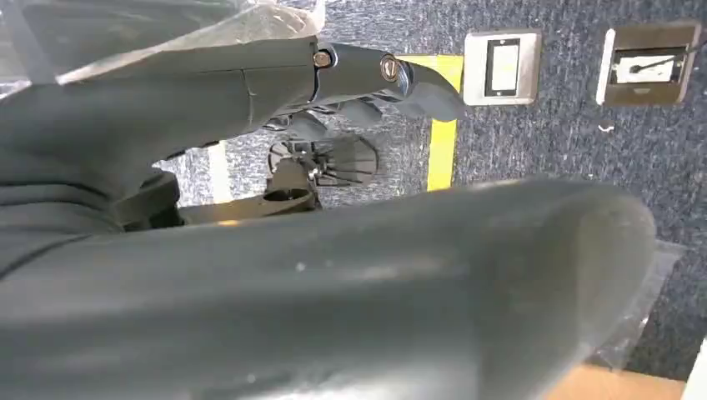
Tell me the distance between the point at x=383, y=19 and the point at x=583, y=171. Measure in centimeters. ~44cm
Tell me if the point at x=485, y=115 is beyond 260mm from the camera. Yes
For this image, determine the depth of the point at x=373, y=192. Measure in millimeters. 739mm from the camera.
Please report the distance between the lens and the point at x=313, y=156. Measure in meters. Around 0.73m.
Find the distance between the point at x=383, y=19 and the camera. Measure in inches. Around 25in.
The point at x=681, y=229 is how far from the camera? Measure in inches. Looks like 24in.
